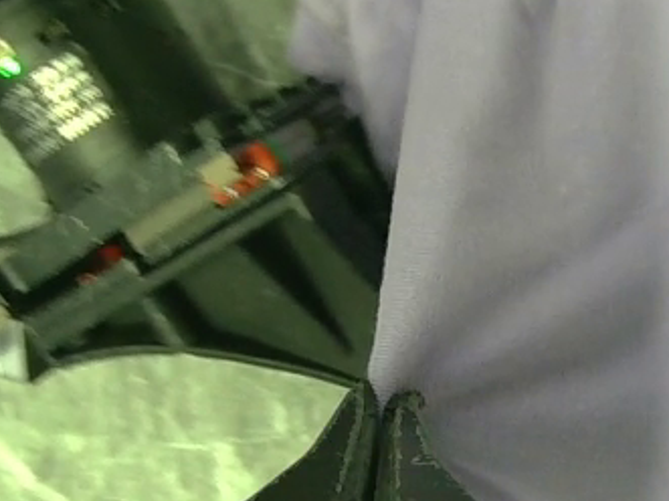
Of the two, the spot at pixel column 542, row 293 and the spot at pixel column 11, row 188, the farther is the spot at pixel column 11, row 188.
The real-world distance between the spot at pixel column 281, row 374 and the spot at pixel column 399, row 366 is approximately 112 mm.
The spot at pixel column 7, row 170 has a depth from the camera of 334 mm.
The depth at the spot at pixel column 651, row 259 is 192 mm.
The spot at pixel column 283, row 419 is at a depth of 271 mm.
The estimated depth of the spot at pixel column 399, row 366 from the camera is 166 mm.
From the spot at pixel column 11, row 188 to the spot at pixel column 542, row 293 it is 232 mm.
